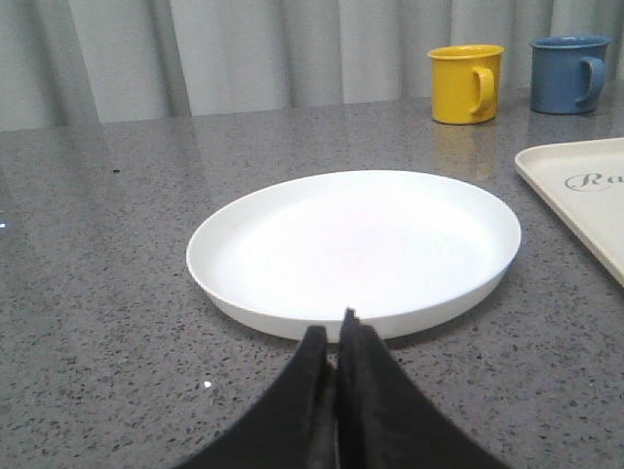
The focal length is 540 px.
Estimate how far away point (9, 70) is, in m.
0.672
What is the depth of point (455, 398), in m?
0.207
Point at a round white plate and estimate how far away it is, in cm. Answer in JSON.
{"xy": [353, 248], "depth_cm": 32.6}
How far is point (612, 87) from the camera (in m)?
0.656
